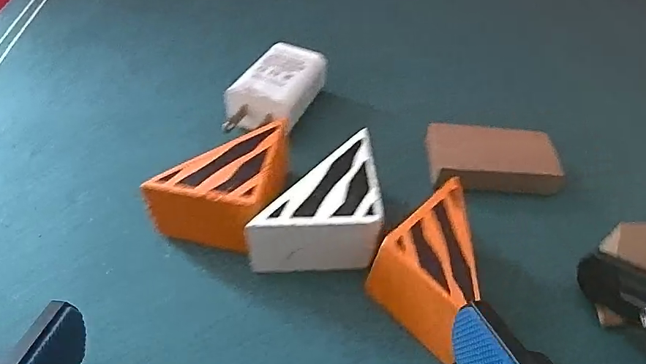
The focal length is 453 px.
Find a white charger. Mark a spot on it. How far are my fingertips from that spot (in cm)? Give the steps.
Where the fingertips would meet: pixel (272, 293), depth ≈ 13.1 cm
White charger: pixel (276, 87), depth ≈ 18.9 cm
Forward = object depth − fingertip depth = 18.9 − 13.1 = 5.8 cm
Right of the fingertips ≈ 0.2 cm
Down from the fingertips ≈ -7.1 cm
Straight-line distance = √(forward² + right² + down²) = √(5.8² + 0.2² + (-7.1)²) = 9.2 cm
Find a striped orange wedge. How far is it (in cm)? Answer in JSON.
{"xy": [427, 282], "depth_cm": 12.0}
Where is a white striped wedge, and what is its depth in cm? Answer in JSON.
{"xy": [316, 215], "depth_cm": 13.5}
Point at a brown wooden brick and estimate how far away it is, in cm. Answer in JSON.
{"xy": [492, 160], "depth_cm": 16.9}
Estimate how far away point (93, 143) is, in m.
0.203
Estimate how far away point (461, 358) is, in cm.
10.3
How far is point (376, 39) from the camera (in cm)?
25.3
